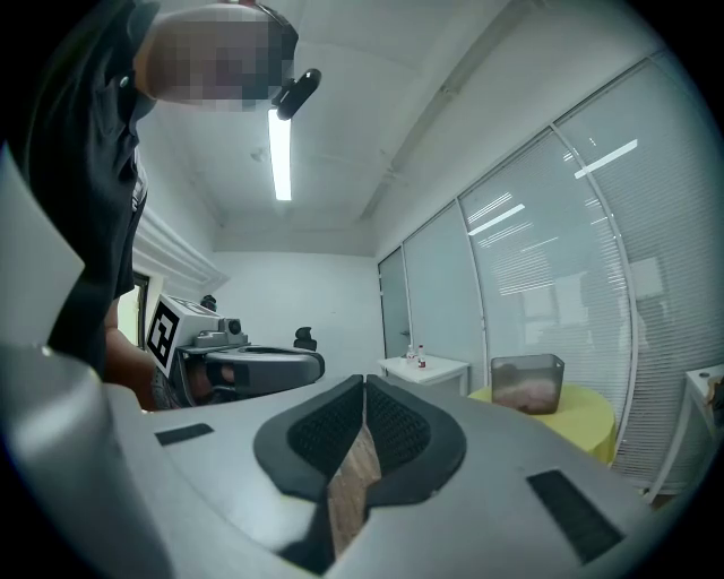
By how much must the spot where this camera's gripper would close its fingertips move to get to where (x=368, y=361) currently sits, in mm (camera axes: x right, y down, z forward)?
(94, 1222, 2872)

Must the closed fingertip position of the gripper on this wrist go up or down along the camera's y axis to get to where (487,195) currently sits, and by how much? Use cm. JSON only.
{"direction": "up", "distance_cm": 89.2}

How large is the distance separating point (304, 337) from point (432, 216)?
7.580 ft

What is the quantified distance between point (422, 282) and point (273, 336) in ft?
7.97

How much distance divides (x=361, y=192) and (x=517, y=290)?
2.78 meters

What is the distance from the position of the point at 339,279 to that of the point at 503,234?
2.57 metres

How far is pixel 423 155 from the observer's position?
1910 mm

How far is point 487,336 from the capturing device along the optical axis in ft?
4.11

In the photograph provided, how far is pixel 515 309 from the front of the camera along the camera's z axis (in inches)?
40.39

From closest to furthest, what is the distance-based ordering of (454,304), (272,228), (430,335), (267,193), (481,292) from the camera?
(481,292) → (454,304) → (430,335) → (267,193) → (272,228)

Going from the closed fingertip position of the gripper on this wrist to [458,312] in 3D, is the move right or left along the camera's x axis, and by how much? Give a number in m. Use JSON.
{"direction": "right", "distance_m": 0.948}

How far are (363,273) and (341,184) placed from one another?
1.66 metres

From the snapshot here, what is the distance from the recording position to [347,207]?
3.27 metres

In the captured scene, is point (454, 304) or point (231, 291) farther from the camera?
point (231, 291)

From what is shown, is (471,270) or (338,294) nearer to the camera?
(471,270)

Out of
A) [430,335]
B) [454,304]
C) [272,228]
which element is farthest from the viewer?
[272,228]

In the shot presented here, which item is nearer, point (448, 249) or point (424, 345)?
point (448, 249)

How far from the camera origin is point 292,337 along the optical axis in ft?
8.76

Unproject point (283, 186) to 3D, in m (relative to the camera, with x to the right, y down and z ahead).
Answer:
(-0.958, -1.260, 1.759)

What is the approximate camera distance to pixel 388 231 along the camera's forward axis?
2.96 m

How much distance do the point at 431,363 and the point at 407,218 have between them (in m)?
1.96

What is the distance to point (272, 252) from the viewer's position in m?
2.84

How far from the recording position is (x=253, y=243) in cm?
276.5

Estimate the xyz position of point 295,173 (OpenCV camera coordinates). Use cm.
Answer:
(-104.4, -181.9, 225.0)

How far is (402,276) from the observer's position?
2.57 m

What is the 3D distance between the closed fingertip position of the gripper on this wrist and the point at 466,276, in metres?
1.69

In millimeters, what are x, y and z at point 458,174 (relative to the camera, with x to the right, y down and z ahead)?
(983, -1203, 1438)
